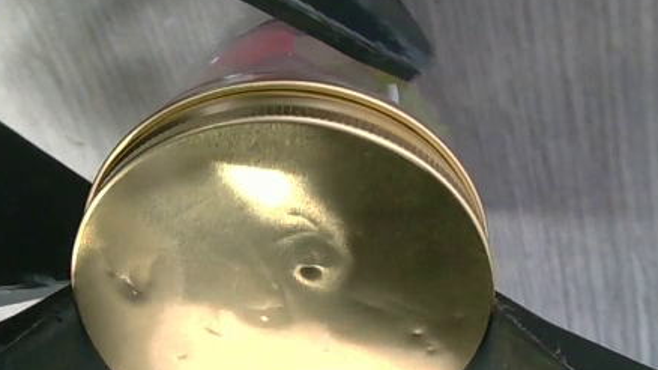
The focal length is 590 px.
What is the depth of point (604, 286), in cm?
17.4
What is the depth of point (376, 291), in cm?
11.0
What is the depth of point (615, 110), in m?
0.149
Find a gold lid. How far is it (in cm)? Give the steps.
Position in the image: (284, 268)
Endpoints: (74, 263), (490, 263)
Apparent size = 490 - 74 = 416 px
Physical size: about 7.8 cm
Depth = focal length * physical size / apparent size = 590 * 7.8 / 416 = 11.1 cm
